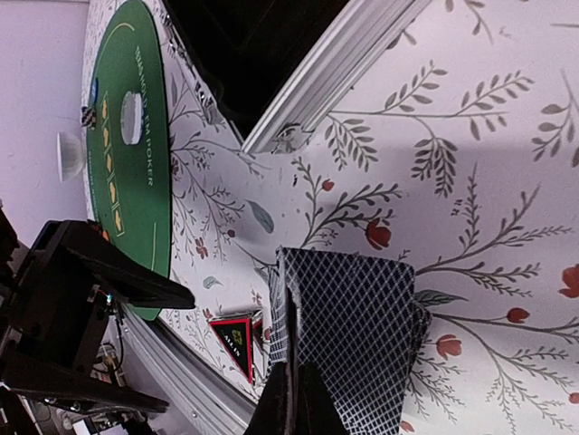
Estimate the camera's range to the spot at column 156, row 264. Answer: 31.0 centimetres
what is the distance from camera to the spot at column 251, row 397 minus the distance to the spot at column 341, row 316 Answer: 11.9 centimetres
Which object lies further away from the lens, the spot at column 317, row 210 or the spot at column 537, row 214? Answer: the spot at column 317, row 210
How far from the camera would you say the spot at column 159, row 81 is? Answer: 24.8 centimetres
